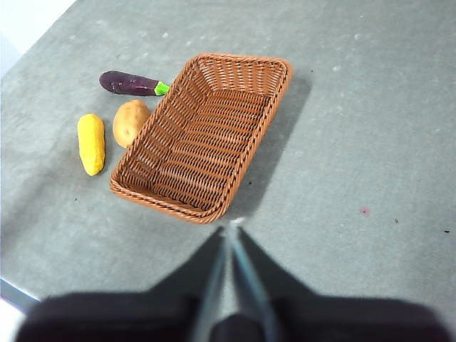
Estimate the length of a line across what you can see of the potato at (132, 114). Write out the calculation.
True size: about 8.3 cm
Edges: (116, 140), (141, 101)
Apparent size = sqrt((141 - 116)^2 + (140 - 101)^2) = 46 px
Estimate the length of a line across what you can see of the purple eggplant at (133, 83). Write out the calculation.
True size: about 3.9 cm
Edges: (131, 94), (135, 75)
Apparent size = sqrt((135 - 131)^2 + (94 - 75)^2) = 19 px
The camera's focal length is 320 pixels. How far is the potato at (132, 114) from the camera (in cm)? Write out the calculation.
Distance = focal length * true size / apparent size = 320 * 8.3 / 46 = 57.7 cm
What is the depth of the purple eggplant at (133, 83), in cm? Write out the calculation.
Distance = focal length * true size / apparent size = 320 * 3.9 / 19 = 65.7 cm
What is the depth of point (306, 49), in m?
0.59
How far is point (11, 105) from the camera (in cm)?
75.5
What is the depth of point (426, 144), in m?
0.43
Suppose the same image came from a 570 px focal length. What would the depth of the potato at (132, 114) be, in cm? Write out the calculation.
Distance = focal length * true size / apparent size = 570 * 8.3 / 46 = 102.8 cm
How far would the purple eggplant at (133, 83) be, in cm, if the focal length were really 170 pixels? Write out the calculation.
Distance = focal length * true size / apparent size = 170 * 3.9 / 19 = 34.9 cm
